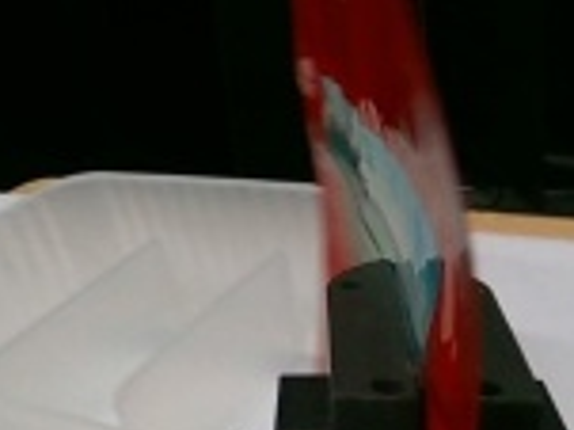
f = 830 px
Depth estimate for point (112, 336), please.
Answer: The depth is 41.4 cm.
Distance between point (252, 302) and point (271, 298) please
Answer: I'd say 1.8 cm.
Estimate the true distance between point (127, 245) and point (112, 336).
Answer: Straight line: 7.1 cm.
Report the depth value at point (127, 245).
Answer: Its depth is about 47.0 cm.
